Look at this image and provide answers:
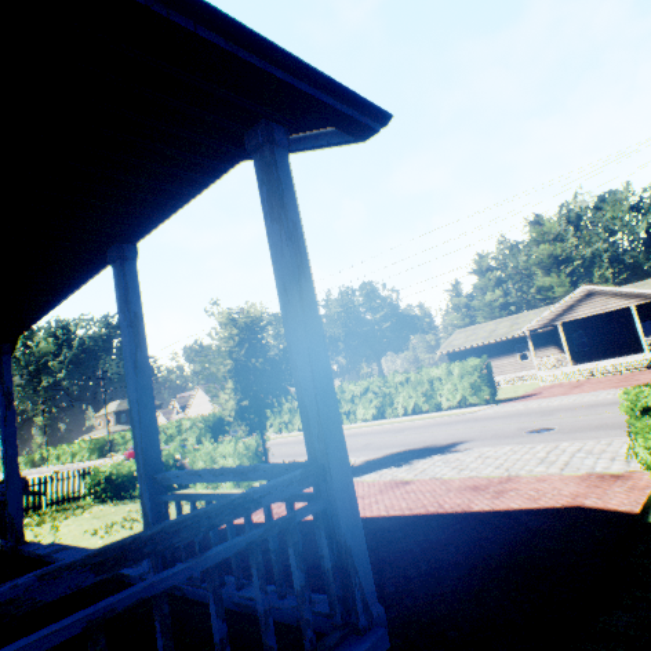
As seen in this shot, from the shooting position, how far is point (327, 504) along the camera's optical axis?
9.21 feet

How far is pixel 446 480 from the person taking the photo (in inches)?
468

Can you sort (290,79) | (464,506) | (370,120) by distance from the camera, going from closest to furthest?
(290,79) → (370,120) → (464,506)

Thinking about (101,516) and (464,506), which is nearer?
(464,506)

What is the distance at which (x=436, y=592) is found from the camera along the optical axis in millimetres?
4974

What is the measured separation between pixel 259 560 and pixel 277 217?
2121mm

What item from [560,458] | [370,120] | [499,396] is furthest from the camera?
[499,396]

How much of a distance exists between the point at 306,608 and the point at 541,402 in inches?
953

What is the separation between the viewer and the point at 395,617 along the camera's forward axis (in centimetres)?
456

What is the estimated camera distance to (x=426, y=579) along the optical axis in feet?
17.6

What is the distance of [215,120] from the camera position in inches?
121

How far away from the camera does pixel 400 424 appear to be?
27.9 metres

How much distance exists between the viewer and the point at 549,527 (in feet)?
21.4

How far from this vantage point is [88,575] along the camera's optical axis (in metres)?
1.84

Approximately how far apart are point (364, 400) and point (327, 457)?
103ft

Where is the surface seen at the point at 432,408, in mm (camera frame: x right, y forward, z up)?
(7379, 30117, -5718)

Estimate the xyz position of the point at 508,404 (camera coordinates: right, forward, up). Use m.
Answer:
(10.79, 25.58, -4.67)

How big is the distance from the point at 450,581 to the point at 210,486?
16.3m

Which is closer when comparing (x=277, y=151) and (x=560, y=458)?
(x=277, y=151)

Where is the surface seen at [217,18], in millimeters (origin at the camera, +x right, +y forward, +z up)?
(-546, 2227, 1558)

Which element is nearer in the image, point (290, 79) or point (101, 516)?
point (290, 79)

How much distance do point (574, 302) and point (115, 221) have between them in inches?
1375

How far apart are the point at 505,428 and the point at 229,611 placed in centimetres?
1681
